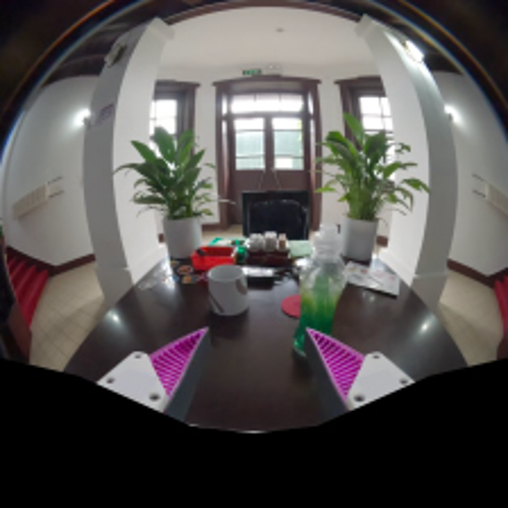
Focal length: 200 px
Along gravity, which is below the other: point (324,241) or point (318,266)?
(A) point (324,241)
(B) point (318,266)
(B) point (318,266)
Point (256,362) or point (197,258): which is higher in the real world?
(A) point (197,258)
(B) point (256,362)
(A) point (197,258)
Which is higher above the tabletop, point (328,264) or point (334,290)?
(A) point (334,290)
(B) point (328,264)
(B) point (328,264)
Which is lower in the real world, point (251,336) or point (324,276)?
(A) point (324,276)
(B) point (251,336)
(B) point (251,336)
